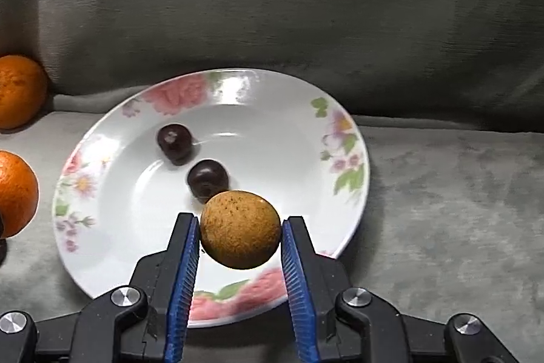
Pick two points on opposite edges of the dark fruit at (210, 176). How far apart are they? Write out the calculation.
True size ≈ 2.3 cm
Opposite edges: (189, 189), (224, 169)
Apparent size = sqrt((224 - 189)^2 + (189 - 169)^2) = 40 px
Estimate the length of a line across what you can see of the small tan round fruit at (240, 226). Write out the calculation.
True size ≈ 2.6 cm
Opposite edges: (240, 190), (240, 269)
Apparent size = 269 - 190 = 79 px
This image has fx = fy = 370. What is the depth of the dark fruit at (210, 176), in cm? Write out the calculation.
Distance = focal length * true size / apparent size = 370 * 2.3 / 40 = 21.3 cm
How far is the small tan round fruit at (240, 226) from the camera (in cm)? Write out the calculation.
Distance = focal length * true size / apparent size = 370 * 2.6 / 79 = 12.2 cm
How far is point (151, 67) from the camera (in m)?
0.283
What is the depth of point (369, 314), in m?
0.071
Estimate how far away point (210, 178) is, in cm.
20.6
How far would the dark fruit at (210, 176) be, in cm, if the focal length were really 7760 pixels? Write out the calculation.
Distance = focal length * true size / apparent size = 7760 * 2.3 / 40 = 446.2 cm
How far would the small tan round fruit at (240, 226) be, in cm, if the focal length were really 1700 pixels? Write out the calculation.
Distance = focal length * true size / apparent size = 1700 * 2.6 / 79 = 55.9 cm
